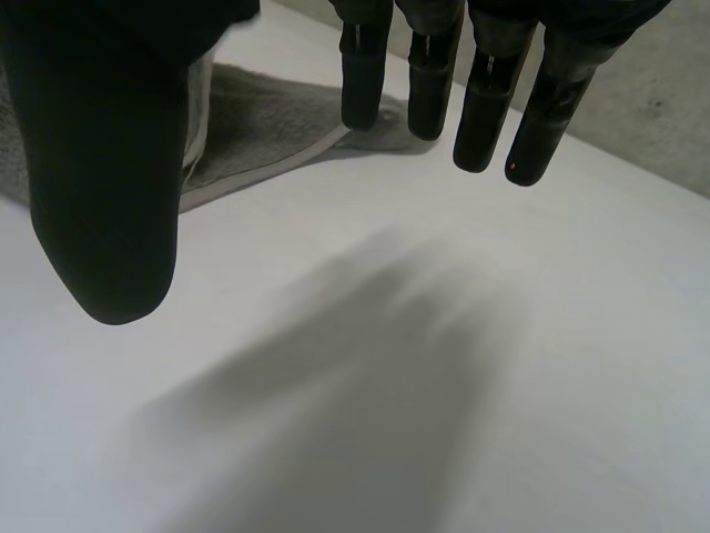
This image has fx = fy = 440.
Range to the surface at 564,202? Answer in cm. 39.0cm
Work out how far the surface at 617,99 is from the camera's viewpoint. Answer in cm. 58.3cm
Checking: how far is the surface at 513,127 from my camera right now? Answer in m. 0.561m
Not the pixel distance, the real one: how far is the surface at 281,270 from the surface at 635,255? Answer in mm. 290mm
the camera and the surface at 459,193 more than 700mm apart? no
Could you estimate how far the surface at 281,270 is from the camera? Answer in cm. 21.2cm
